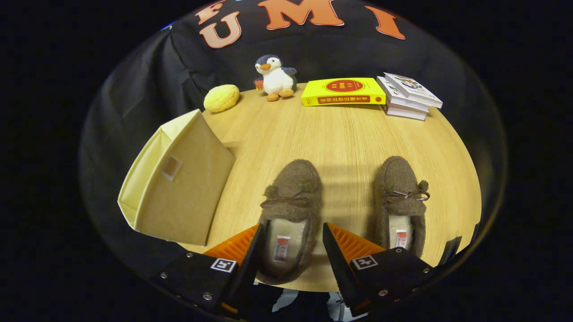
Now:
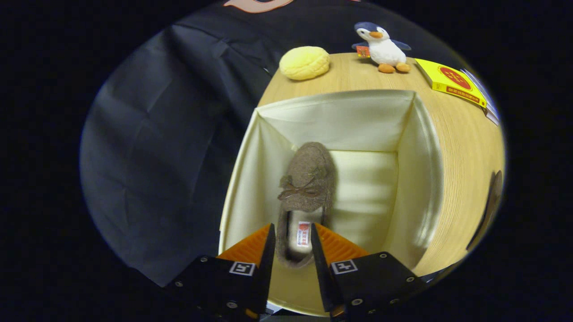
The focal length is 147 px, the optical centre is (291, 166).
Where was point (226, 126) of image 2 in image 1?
hidden
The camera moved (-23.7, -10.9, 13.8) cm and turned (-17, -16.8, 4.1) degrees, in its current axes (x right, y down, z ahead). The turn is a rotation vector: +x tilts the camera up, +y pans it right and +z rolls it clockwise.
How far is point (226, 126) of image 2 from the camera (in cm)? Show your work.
In image 1: hidden, so can't triangulate
Depth ≈ 71.8 cm
